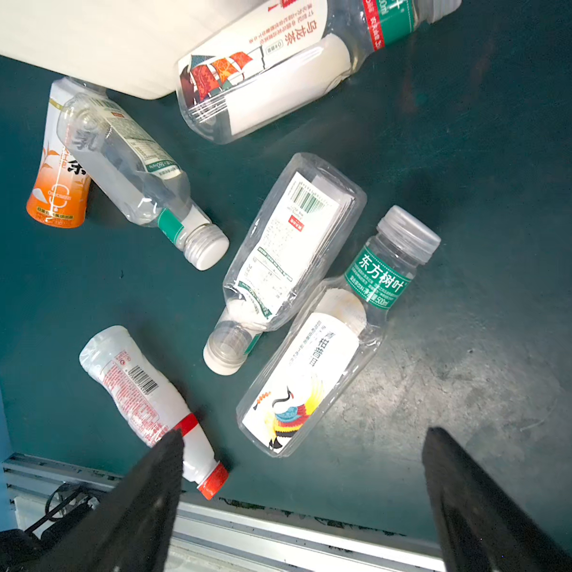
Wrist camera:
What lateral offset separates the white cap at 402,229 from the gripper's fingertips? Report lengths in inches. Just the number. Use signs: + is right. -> +2.7
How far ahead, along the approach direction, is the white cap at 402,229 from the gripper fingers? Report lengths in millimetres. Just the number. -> 132
